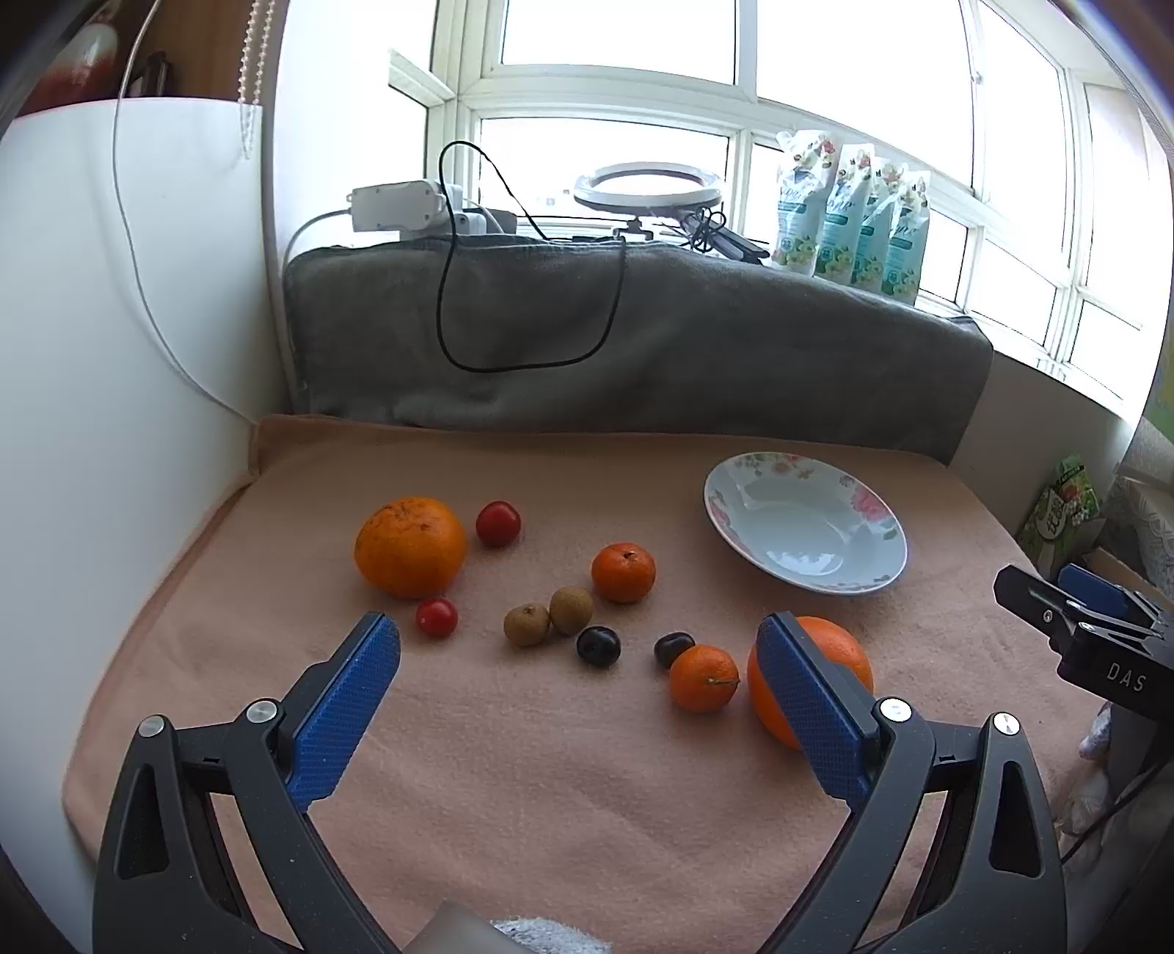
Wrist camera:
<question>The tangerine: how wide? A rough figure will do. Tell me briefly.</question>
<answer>4 cm, roughly.</answer>
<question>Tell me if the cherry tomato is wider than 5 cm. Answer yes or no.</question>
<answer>no</answer>
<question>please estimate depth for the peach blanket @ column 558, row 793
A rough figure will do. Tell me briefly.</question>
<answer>18 cm from the camera.</answer>
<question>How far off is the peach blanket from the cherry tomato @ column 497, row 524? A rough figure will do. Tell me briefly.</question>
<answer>Around 19 cm, point to point.</answer>
